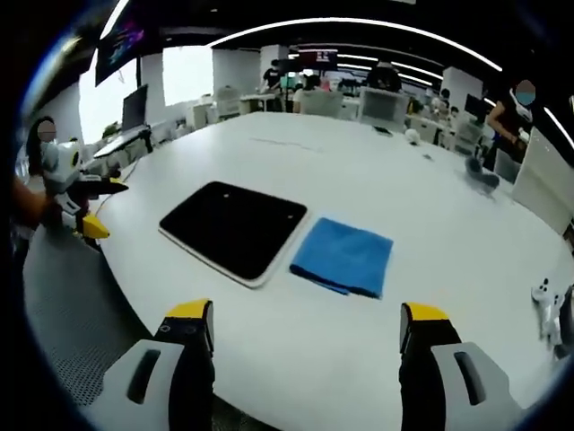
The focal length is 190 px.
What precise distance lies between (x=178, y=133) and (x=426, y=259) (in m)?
5.05

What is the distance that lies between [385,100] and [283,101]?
319.8 centimetres

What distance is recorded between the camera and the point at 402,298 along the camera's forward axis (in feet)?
0.62

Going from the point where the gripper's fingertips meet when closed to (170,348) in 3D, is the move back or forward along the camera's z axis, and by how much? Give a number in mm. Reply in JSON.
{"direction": "back", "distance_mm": 76}

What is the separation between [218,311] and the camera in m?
0.18

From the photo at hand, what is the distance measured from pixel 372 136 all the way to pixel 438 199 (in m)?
0.50

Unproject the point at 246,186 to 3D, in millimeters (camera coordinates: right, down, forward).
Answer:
(-107, -66, 370)

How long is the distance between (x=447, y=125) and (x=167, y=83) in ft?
21.19

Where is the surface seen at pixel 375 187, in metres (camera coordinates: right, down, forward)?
(0.164, -0.069, 0.380)

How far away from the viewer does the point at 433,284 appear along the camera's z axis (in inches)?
7.77

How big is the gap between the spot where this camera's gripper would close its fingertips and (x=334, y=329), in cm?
7.2

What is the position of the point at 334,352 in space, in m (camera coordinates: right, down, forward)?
(0.034, 0.128, 0.147)

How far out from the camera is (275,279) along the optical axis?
212 millimetres

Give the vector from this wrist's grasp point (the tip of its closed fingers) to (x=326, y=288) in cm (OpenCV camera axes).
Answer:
(1.9, 2.4, 7.6)

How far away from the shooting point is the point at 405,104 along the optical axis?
1.21m

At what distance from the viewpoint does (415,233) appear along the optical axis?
0.899ft

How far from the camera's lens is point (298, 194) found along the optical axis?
13.68 inches

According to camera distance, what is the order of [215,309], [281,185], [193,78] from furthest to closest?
[193,78] > [281,185] > [215,309]

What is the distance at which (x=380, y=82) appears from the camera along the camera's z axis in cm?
164.5

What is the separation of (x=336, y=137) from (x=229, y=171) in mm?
434

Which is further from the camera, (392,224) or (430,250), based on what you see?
(392,224)

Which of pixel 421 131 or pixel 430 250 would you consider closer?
pixel 430 250

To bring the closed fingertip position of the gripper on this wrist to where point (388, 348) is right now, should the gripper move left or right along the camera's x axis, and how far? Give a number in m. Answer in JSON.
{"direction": "right", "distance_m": 0.080}

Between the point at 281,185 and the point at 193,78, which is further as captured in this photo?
the point at 193,78

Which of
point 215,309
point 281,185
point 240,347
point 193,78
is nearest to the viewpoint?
point 240,347

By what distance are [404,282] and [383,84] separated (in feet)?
7.74

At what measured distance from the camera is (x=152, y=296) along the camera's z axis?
0.17 m
